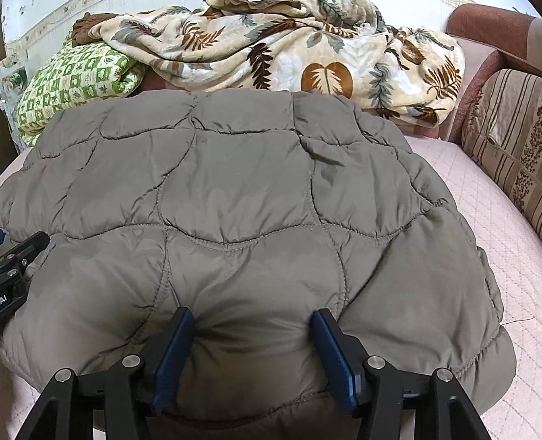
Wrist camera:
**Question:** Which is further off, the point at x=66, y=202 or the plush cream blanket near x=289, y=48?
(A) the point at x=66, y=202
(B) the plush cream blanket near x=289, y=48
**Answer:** (B) the plush cream blanket near x=289, y=48

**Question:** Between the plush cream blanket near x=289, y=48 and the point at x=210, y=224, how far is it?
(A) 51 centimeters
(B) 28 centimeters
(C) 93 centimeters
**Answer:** (A) 51 centimeters

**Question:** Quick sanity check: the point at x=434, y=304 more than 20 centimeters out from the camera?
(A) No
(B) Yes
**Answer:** (A) No

